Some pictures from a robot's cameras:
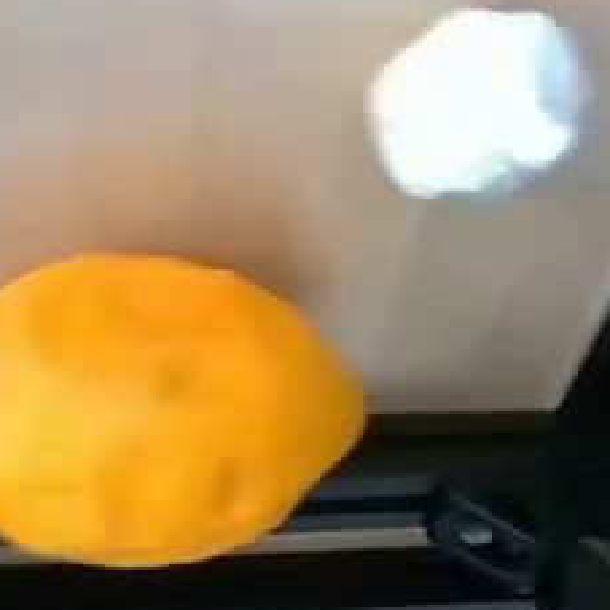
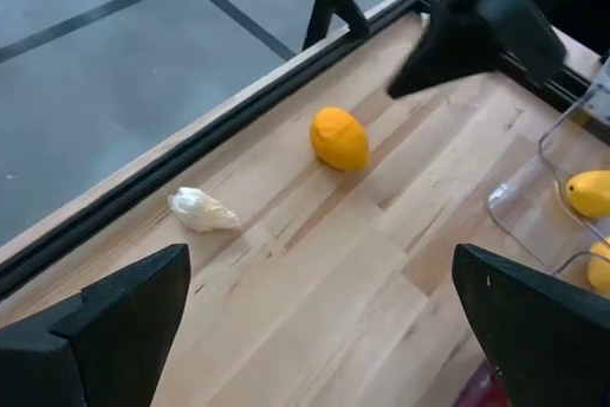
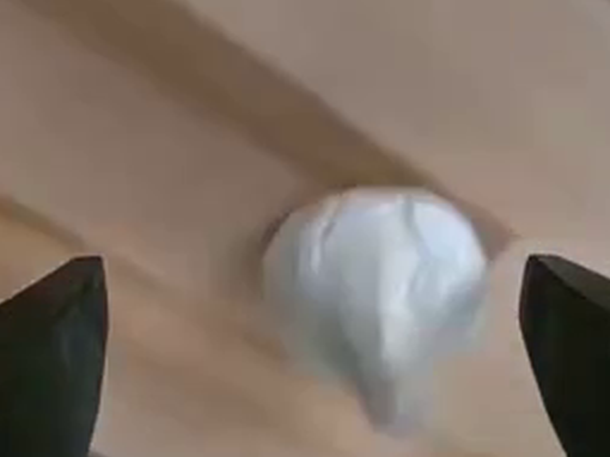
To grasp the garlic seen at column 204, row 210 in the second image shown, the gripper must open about 3.5 cm.
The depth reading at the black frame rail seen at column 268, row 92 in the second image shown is 46.0 cm.
